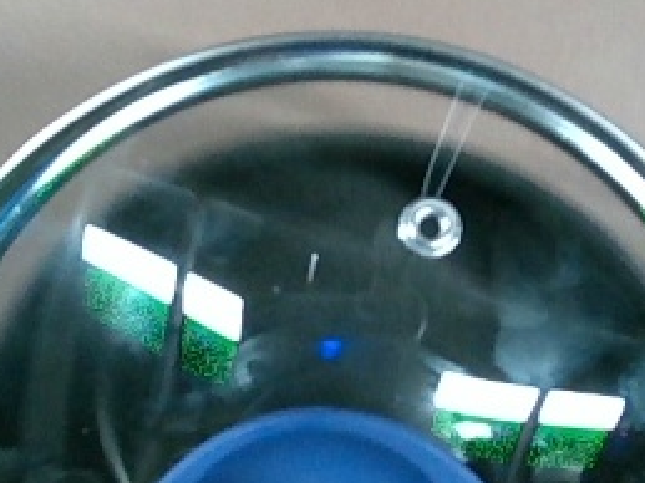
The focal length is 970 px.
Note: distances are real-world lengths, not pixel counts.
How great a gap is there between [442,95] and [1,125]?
15.7 centimetres

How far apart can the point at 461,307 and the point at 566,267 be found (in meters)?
0.022

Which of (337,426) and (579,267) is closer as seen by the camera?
(337,426)

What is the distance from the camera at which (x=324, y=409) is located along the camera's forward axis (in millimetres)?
140

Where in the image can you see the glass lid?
(329, 295)

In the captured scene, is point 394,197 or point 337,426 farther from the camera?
point 394,197

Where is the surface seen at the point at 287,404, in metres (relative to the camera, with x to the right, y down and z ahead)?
(-0.006, 0.031, 0.184)

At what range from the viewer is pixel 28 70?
0.287 metres

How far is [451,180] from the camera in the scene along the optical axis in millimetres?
183

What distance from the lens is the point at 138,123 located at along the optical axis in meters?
0.183

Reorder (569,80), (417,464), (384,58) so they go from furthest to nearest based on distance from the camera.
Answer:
(569,80), (384,58), (417,464)

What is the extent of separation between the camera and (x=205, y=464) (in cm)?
14.0

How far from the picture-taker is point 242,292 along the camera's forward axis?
0.604 ft

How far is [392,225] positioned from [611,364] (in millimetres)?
50

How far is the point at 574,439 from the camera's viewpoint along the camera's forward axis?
0.182 m

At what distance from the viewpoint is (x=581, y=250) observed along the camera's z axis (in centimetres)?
18.2

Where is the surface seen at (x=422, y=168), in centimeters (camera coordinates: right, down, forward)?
(1.9, -1.4, 18.3)

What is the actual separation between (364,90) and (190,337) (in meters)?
0.058
